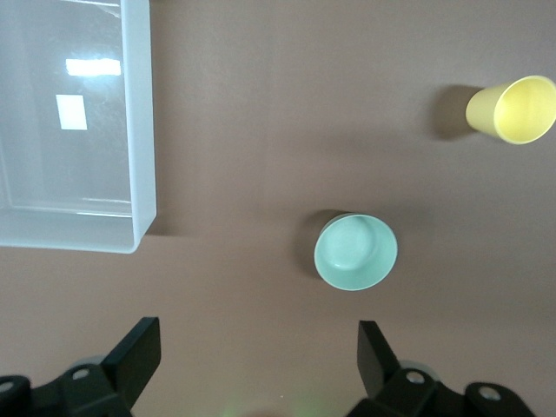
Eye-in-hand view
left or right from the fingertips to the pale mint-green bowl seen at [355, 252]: right
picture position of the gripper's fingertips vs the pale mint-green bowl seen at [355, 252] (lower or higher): lower
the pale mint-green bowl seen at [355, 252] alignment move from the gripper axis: 13 cm to the right; 3 cm down
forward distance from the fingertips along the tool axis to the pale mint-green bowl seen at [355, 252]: 36 cm
